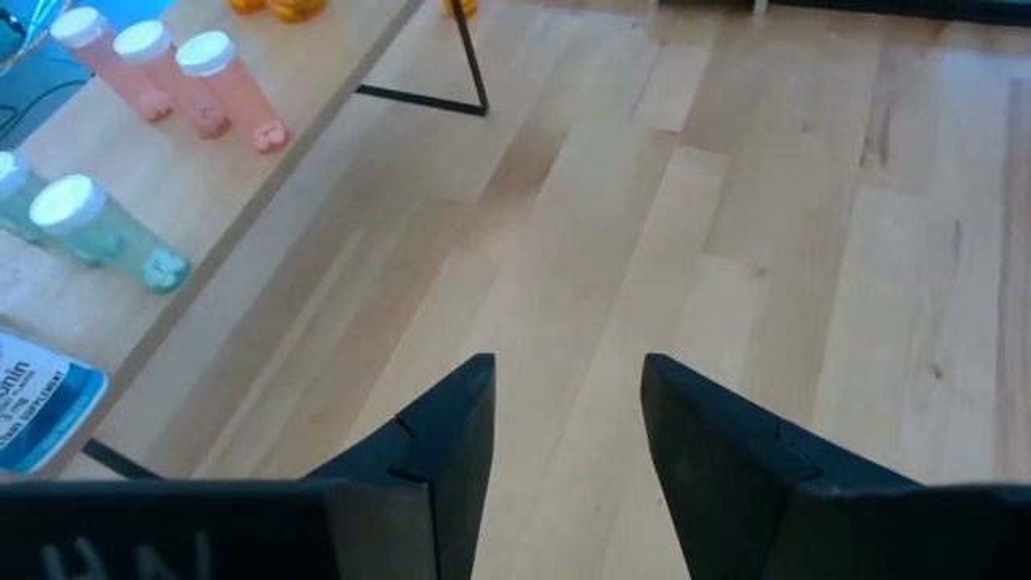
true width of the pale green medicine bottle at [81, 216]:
0.027m
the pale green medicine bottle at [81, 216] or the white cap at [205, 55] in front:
The pale green medicine bottle
